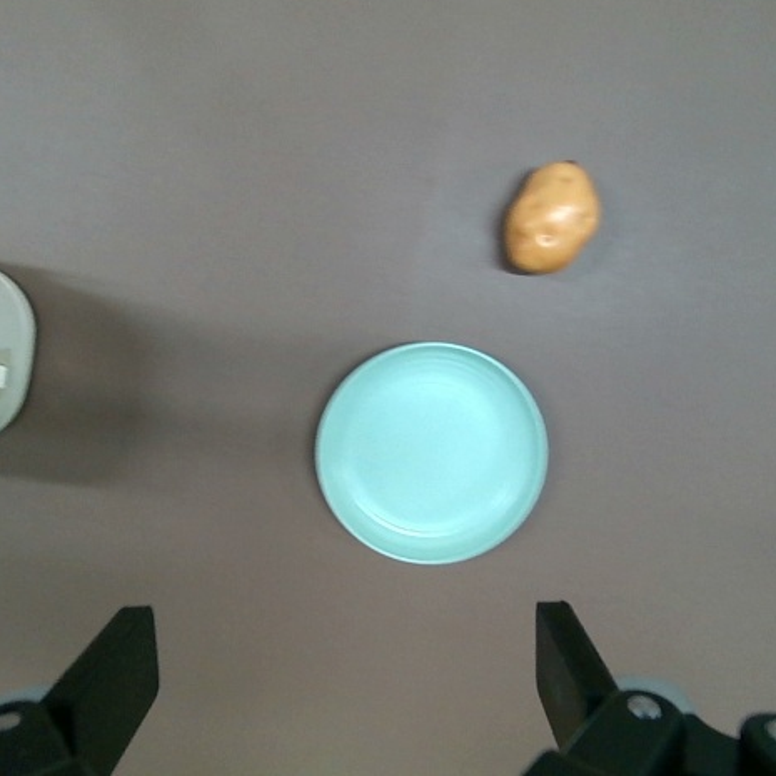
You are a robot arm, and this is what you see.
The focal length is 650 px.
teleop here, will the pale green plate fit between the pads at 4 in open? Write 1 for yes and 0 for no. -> 0
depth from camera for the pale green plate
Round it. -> Roughly 23 in.
